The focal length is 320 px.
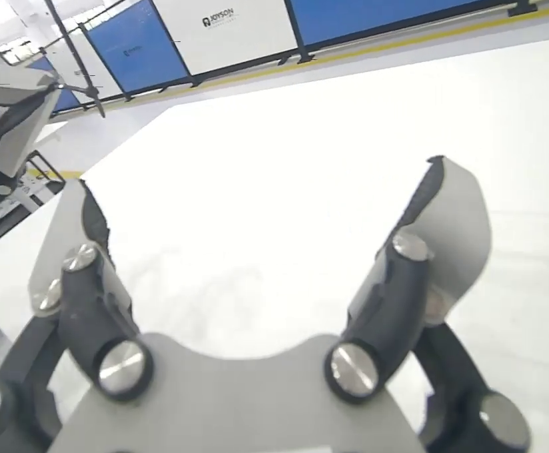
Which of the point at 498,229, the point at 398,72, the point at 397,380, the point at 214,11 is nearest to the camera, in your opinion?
the point at 397,380

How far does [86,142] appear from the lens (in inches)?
108.73

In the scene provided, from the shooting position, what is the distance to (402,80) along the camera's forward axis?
0.435 metres

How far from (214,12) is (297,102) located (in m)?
2.425

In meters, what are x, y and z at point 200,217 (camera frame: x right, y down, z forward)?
(-0.092, -0.015, 0.382)

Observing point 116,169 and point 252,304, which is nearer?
point 252,304

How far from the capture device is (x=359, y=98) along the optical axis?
17.47 inches

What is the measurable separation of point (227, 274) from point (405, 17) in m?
2.389

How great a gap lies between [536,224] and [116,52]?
12.266ft

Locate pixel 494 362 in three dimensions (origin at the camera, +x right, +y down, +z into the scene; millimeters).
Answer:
(120, 71, 195)

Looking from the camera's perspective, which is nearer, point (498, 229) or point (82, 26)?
point (498, 229)

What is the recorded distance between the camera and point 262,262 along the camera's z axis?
0.300m

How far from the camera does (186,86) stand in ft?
9.603

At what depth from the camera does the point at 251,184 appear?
39.2cm

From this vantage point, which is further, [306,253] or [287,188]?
[287,188]

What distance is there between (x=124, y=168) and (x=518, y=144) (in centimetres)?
59.3

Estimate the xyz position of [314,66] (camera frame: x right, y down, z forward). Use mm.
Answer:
(321, -1225, 2130)

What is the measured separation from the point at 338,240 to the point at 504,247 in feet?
0.382

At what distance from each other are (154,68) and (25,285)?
315.8 cm

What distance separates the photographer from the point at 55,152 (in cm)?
294.0

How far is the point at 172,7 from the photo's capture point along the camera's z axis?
2291 millimetres

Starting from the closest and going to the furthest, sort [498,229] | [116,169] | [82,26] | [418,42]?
[498,229]
[116,169]
[418,42]
[82,26]

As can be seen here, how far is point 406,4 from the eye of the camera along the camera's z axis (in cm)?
183.6
